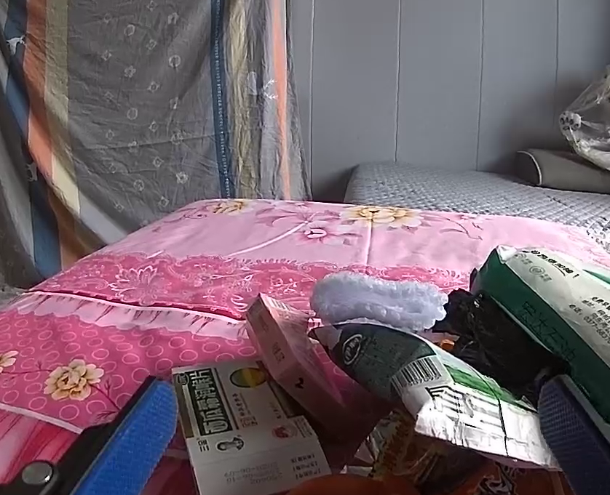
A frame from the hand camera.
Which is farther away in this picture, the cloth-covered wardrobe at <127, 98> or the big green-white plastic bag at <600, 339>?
cloth-covered wardrobe
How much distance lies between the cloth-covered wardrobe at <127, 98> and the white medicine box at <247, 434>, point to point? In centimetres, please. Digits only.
162.2
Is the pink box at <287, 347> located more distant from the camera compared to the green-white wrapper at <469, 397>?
yes
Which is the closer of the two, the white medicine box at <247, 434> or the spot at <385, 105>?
white medicine box at <247, 434>
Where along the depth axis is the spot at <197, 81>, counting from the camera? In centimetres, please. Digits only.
151.0
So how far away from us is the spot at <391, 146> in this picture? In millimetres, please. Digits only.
2043
